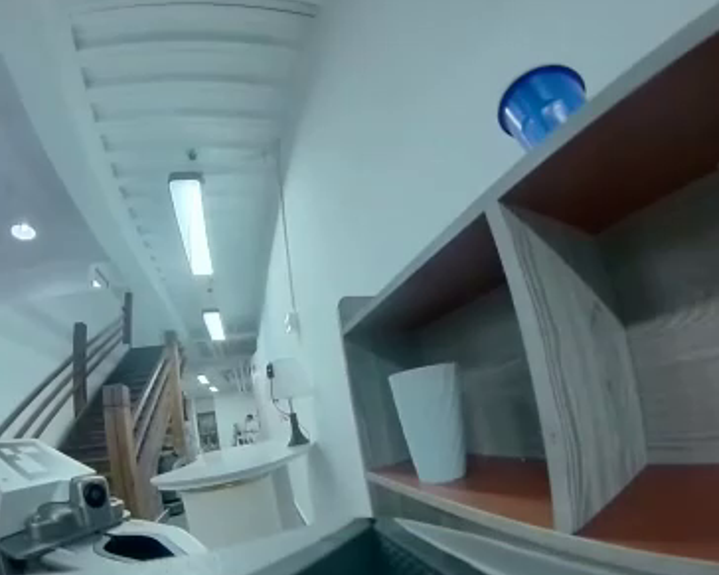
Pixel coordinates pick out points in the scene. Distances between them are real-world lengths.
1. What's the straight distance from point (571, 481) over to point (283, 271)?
approximately 178 centimeters
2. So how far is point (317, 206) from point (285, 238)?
approximately 64 centimeters
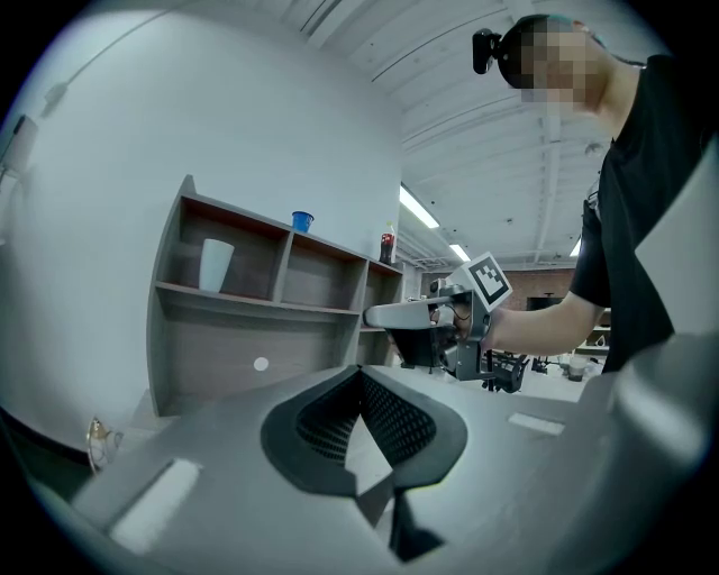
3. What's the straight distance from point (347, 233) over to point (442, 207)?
approximately 266 centimeters
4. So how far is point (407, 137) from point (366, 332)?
approximately 202 centimeters
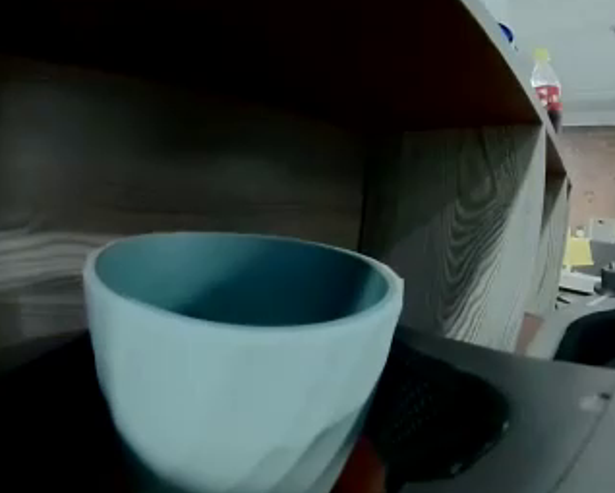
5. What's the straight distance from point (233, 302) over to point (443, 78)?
approximately 12 centimeters
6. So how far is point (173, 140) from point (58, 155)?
approximately 6 centimeters
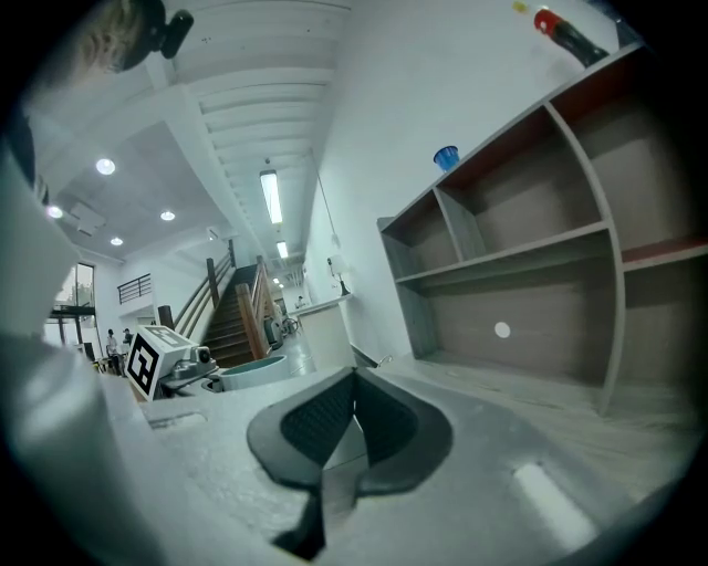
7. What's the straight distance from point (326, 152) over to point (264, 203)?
approximately 169 centimeters
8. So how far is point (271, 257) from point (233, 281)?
approximately 138 centimeters
